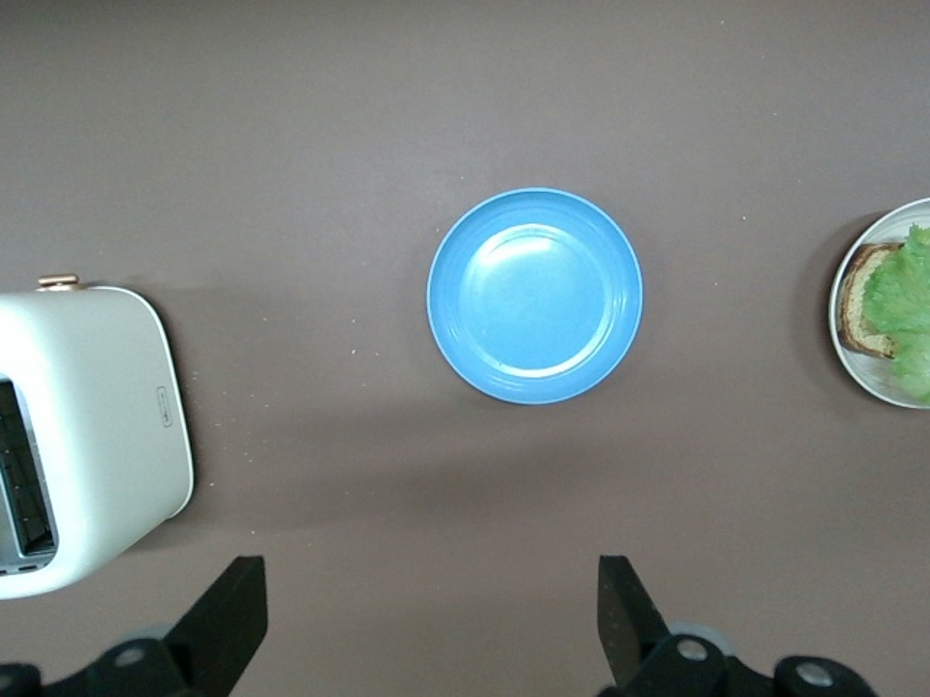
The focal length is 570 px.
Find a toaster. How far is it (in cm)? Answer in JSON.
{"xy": [95, 446], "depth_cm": 41.4}
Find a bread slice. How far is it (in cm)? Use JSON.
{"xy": [858, 334], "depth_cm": 52.8}
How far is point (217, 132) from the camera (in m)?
0.519
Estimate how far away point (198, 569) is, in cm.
57.6
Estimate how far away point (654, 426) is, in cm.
55.8
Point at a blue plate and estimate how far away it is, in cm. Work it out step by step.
Location: (534, 291)
Edge pixels: (427, 296), (641, 296)
Size in the image = 641 − 427 = 214 px
Actual size ≈ 19.7 cm
Distance = focal length × actual size / size in the image = 570 × 19.7 / 214 = 52.5 cm
